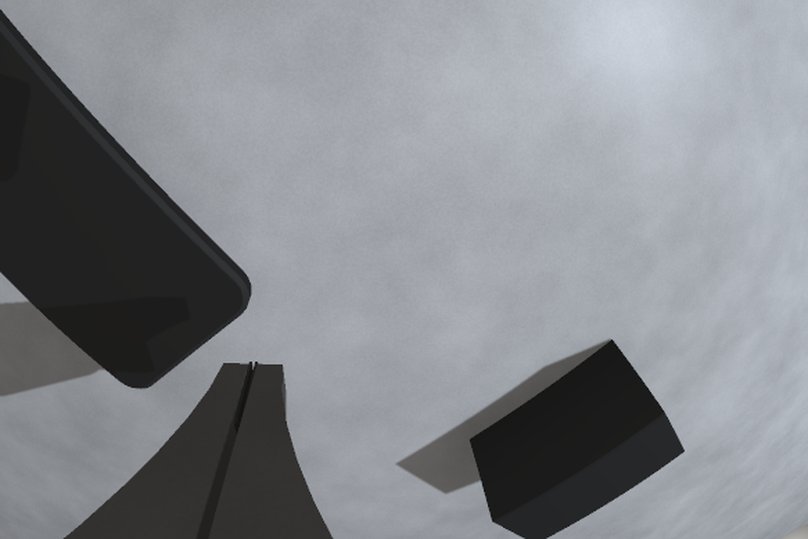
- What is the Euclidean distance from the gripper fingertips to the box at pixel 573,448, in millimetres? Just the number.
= 128
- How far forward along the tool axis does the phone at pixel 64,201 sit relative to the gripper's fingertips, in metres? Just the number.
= 0.045
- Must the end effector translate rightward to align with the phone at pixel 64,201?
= No
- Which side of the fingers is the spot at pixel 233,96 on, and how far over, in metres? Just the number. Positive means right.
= -0.011
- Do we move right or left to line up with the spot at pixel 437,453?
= right
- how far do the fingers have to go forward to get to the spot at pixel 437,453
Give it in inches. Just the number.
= 2.2
